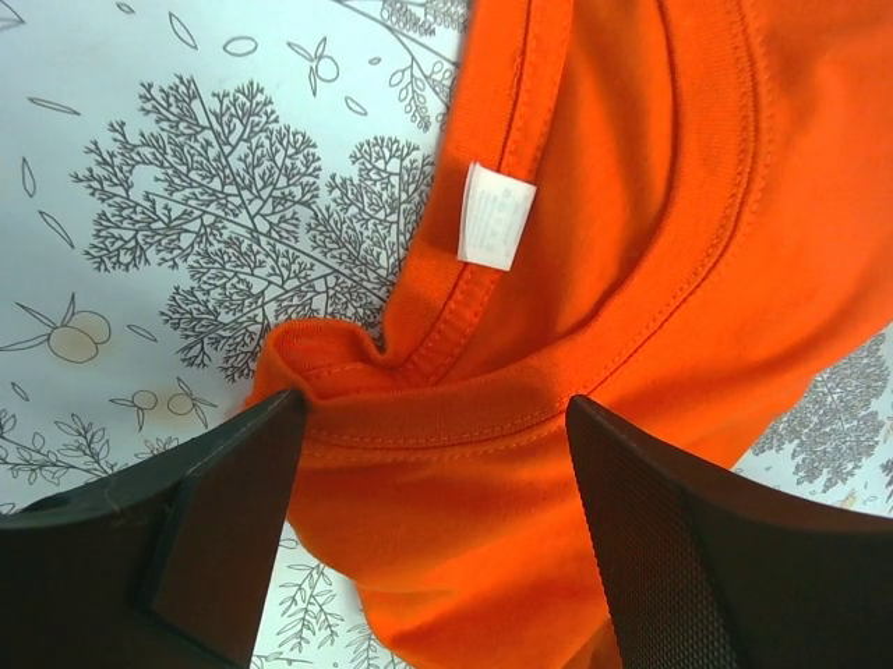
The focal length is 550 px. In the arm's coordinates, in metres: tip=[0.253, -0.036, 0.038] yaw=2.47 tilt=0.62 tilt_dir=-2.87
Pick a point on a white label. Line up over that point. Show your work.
White label: pixel (497, 202)
Spot straight below the gripper: (428, 402)
Gap right in the picture ≈ 0.026 m
Gap up in the picture ≈ 0.051 m
Picture right, in the arm's axes = (cos(yaw), sin(yaw)) = (cos(2.47), sin(2.47)) = (-0.783, 0.622)
Picture up, in the arm's axes = (-sin(yaw), cos(yaw)) = (-0.622, -0.783)
Move = gap right · picture right + gap up · picture up = 0.026 · (-0.783, 0.622) + 0.051 · (-0.622, -0.783) = (-0.052, -0.024) m
Target = tip + move = (0.253, -0.036) + (-0.052, -0.024) = (0.201, -0.060) m
Distance to move = √((-0.052)² + (-0.024)²) = 0.057 m
Lined up before the move (within 0.02 m)? 0.057 ≥ 0.02, so no
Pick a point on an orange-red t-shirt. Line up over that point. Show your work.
Orange-red t-shirt: pixel (702, 142)
Spot straight below the gripper: (428, 402)
Gap right in the picture ≈ 0.073 m
Gap up in the picture ≈ 0.067 m
Picture right, in the arm's axes = (cos(yaw), sin(yaw)) = (cos(2.47), sin(2.47)) = (-0.783, 0.622)
Picture up, in the arm's axes = (-sin(yaw), cos(yaw)) = (-0.622, -0.783)
Move = gap right · picture right + gap up · picture up = 0.073 · (-0.783, 0.622) + 0.067 · (-0.622, -0.783) = (-0.099, -0.007) m
Target = tip + move = (0.253, -0.036) + (-0.099, -0.007) = (0.154, -0.043) m
Distance to move = √((-0.099)² + (-0.007)²) = 0.099 m
Lined up before the move (within 0.02 m)? 0.099 ≥ 0.02, so no
